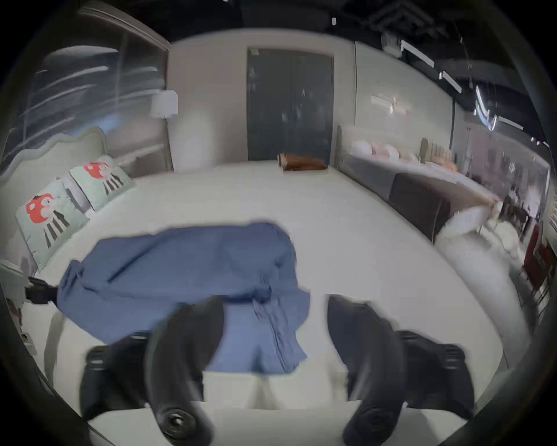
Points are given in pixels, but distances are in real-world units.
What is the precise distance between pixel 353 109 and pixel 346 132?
54.9 cm

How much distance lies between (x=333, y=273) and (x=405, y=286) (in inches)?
6.09

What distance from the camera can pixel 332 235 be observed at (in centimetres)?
39.3

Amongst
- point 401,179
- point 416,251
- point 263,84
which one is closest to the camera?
point 416,251

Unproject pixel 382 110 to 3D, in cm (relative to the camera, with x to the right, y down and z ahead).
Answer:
(201.5, -219.5, 226.8)

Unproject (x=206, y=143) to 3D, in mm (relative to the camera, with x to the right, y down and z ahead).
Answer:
(-1179, -1314, 2348)

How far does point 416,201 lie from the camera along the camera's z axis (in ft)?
3.69

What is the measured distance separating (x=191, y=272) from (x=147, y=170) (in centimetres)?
233.8

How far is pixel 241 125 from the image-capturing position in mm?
2305

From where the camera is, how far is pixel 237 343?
172mm

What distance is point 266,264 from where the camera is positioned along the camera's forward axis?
296 mm

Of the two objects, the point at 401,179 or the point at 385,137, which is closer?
the point at 401,179

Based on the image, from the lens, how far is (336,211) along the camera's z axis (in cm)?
50.0

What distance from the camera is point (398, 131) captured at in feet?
8.14

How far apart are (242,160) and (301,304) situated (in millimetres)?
2734

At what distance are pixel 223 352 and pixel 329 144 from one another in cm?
310.2

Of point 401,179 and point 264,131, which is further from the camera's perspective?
point 264,131

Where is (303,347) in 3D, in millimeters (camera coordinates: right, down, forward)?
(33, 161, 176)

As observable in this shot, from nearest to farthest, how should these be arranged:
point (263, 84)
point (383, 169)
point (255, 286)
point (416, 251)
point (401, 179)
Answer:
point (255, 286) < point (416, 251) < point (401, 179) < point (383, 169) < point (263, 84)

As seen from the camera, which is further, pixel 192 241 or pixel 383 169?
pixel 383 169

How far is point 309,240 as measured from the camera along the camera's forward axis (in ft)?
1.23

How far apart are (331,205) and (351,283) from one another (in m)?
0.33

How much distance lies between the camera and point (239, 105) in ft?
6.97
